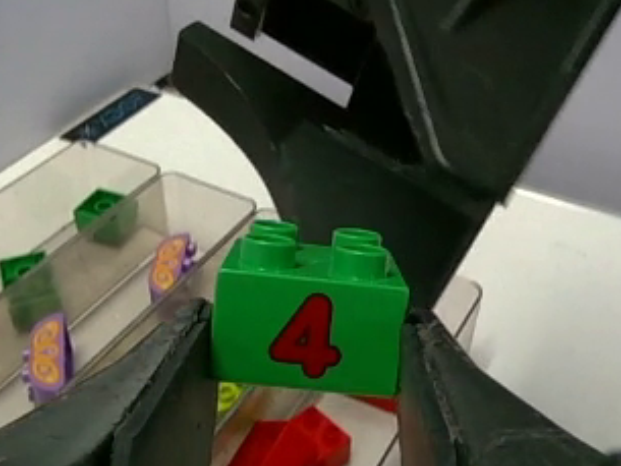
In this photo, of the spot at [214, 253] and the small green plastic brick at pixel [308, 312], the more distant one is the spot at [214, 253].
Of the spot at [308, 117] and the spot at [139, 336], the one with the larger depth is the spot at [139, 336].
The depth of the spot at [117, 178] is 23.2 in.
